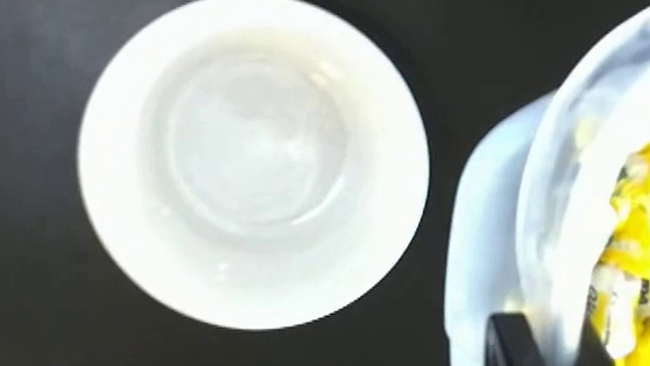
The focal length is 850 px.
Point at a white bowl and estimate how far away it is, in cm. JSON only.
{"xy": [252, 160], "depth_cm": 47.2}
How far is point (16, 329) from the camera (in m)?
0.502
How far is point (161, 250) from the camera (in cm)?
44.0
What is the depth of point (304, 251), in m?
0.476
